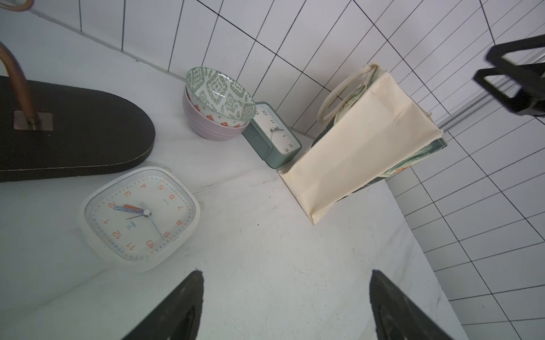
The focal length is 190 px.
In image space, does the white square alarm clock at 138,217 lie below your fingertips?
no
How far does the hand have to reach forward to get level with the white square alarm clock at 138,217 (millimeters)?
94mm
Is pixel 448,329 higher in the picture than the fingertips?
no
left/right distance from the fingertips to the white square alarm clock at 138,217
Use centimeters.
left by 14.9cm
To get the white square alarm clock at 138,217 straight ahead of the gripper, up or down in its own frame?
down
